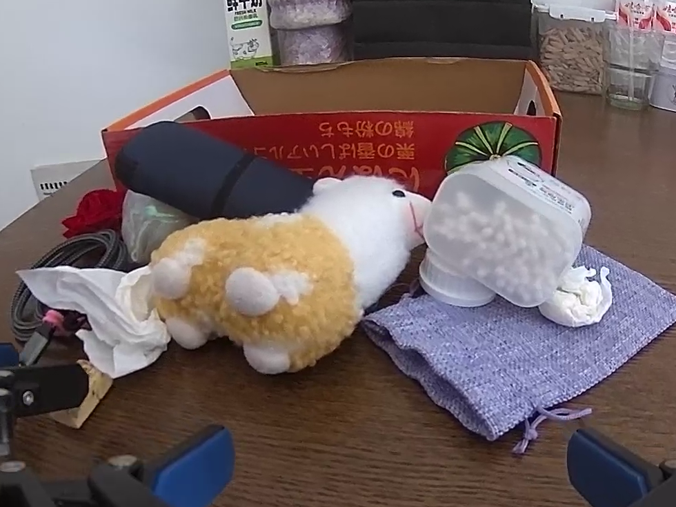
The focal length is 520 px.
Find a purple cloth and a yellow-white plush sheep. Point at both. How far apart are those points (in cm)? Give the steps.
Purple cloth: at (495, 363), depth ≈ 20.3 cm
Yellow-white plush sheep: at (284, 285), depth ≈ 18.6 cm
Offset across the image ≈ 8.6 cm
Depth offset = 20.3 − 18.6 = 1.7 cm
Straight-line distance = √(offset across the image² + depth offset²) = √(8.6² + 1.7²) = 8.8 cm
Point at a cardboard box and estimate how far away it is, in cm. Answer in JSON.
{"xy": [407, 121], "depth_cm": 29.4}
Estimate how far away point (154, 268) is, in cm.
21.1
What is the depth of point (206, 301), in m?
0.206
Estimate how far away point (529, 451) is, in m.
0.180
